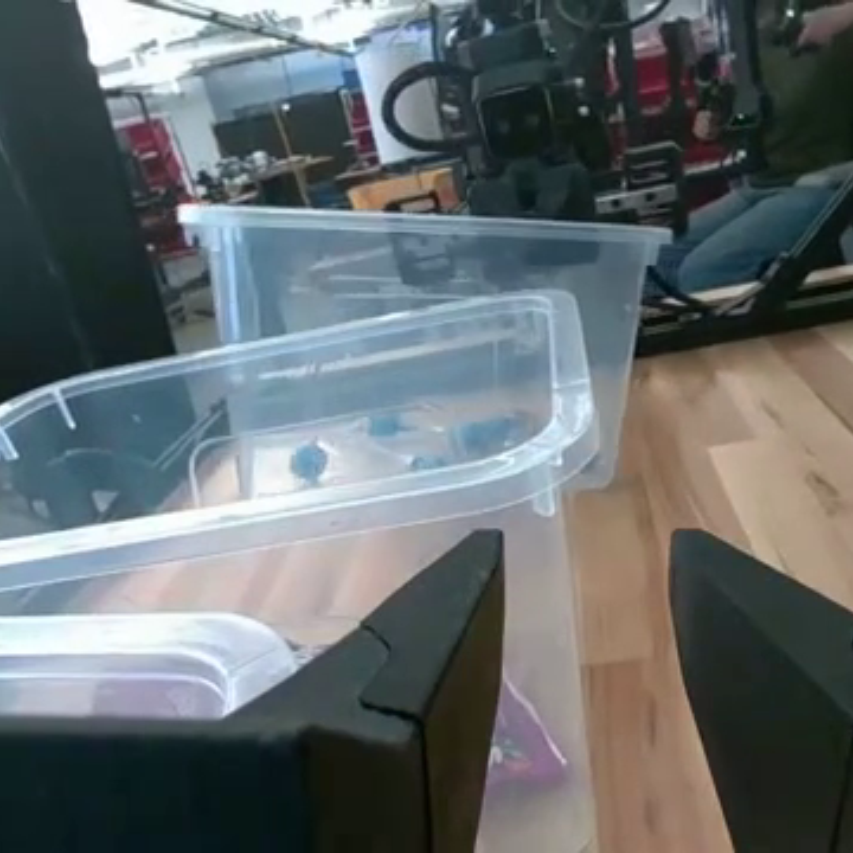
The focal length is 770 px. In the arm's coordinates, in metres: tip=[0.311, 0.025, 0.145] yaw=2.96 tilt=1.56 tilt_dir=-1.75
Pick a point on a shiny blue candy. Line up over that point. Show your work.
Shiny blue candy: at (387, 427)
Spot straight below the gripper: below the image
Gap right in the image ~ -0.081 m
Gap up in the image ~ 0.213 m
Image right, in the arm's axes = (cos(yaw), sin(yaw)) = (cos(2.96), sin(2.96)) = (-0.984, 0.181)
Image up, in the arm's axes = (-sin(yaw), cos(yaw)) = (-0.181, -0.984)
Move = gap right * image right + gap up * image up = -0.081 * (-0.984, 0.181) + 0.213 * (-0.181, -0.984) = (0.041, -0.224) m
Target = tip + move = (0.311, 0.025) + (0.041, -0.224) = (0.352, -0.199) m
Distance to move = sqrt(0.041**2 + (-0.224)**2) = 0.228 m
Lined up before moving (within 0.02 m)? 0.228 >= 0.02, so no
